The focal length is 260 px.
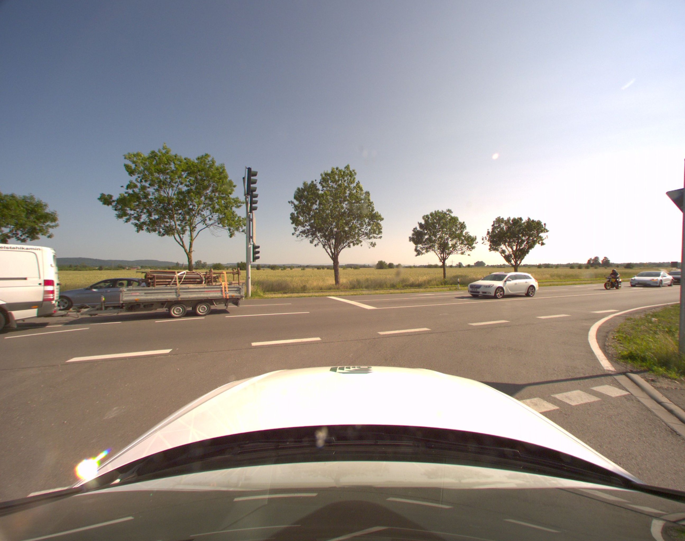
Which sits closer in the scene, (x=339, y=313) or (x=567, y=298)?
(x=339, y=313)

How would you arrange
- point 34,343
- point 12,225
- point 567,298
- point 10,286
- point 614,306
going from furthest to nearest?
point 12,225 > point 567,298 > point 614,306 > point 10,286 > point 34,343

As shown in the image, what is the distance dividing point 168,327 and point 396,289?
2016 centimetres

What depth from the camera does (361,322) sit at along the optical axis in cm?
780

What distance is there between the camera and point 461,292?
19523 mm

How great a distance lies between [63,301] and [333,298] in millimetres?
11365

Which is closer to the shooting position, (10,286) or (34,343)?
(34,343)

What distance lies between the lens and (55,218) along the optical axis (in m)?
22.1

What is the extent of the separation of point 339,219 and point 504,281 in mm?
15623

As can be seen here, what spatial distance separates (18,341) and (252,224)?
38.7 feet

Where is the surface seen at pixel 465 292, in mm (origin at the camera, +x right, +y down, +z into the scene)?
(8938, 1761, 19361)

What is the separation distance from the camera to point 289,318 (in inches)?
339

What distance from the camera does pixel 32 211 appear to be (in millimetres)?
21487

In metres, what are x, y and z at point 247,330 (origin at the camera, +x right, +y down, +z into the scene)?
(-2.67, 1.62, 6.87)

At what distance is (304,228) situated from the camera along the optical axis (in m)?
25.5

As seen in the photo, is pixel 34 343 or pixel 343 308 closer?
pixel 34 343

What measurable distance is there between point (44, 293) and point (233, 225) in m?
18.3

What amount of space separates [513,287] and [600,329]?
8764 millimetres

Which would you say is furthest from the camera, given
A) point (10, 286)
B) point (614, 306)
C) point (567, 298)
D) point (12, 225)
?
point (12, 225)

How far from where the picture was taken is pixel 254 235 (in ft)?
59.9

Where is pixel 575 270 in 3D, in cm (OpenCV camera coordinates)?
(5125, 28, 5750)

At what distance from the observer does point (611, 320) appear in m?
7.96

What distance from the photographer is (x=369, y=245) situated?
2863 centimetres
